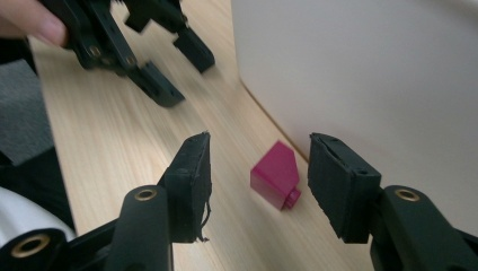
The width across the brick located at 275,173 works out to 3 centimetres.
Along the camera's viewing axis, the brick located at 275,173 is 16 centimetres out.
